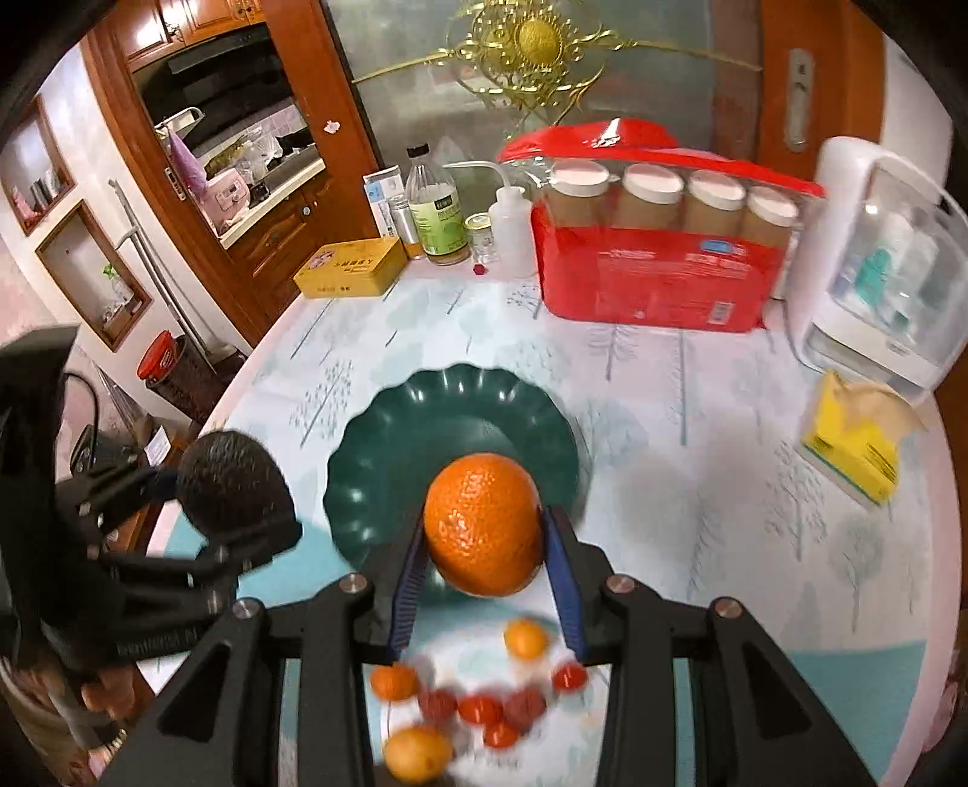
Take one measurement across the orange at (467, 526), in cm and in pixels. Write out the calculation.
True size ≈ 3.5 cm
Endpoints: (424, 530), (539, 520)
Size in pixels = √((539 − 424)² + (530 − 520)²) = 115 px
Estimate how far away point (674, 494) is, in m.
0.295
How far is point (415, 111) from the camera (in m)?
0.422
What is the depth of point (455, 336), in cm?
44.7
